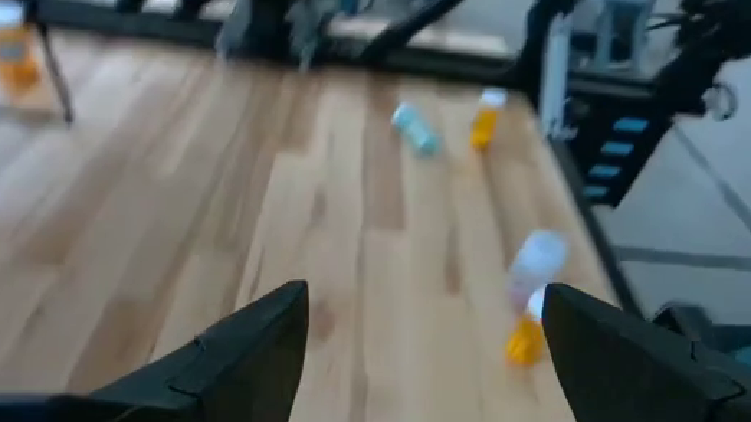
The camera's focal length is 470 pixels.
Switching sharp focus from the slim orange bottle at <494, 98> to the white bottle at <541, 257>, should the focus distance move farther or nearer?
nearer
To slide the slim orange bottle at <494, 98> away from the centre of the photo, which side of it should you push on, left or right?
left
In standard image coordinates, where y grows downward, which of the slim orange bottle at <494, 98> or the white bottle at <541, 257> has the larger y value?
the white bottle
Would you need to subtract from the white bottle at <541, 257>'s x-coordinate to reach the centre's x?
yes
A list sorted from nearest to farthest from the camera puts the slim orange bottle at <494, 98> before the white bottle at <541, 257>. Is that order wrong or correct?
wrong
